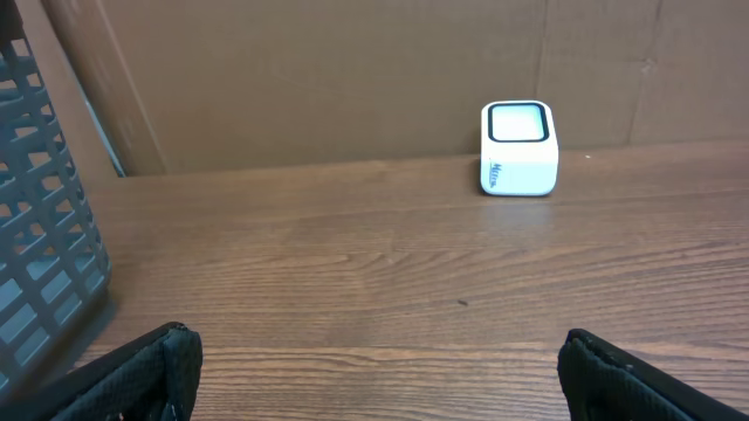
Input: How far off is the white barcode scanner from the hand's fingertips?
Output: 44 cm.
